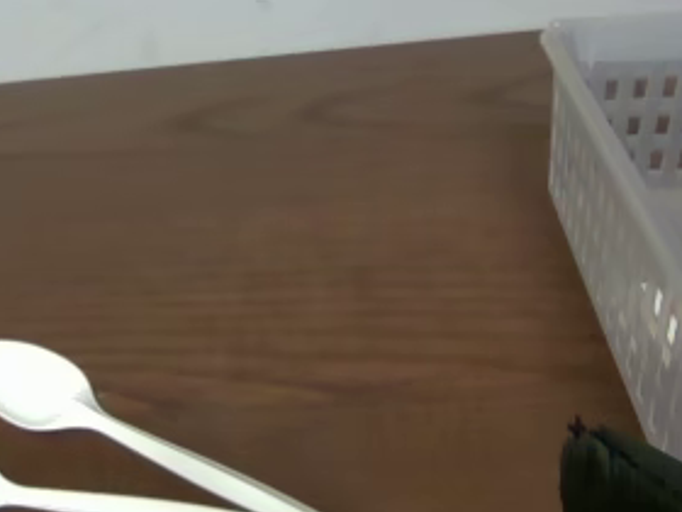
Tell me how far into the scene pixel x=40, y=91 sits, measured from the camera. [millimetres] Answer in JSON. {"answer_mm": 569}
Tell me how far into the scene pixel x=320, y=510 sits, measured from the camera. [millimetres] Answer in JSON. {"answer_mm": 288}
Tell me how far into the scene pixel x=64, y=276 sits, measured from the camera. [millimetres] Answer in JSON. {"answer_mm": 391}
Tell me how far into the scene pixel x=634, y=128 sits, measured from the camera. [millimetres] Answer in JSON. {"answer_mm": 426}
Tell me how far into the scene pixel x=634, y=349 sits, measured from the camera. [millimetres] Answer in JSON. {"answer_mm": 320}
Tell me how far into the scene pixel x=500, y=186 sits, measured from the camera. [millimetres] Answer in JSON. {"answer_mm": 456}
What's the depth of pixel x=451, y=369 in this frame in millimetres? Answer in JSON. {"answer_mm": 344}
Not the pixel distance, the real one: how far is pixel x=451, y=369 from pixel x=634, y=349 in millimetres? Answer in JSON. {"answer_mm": 68}
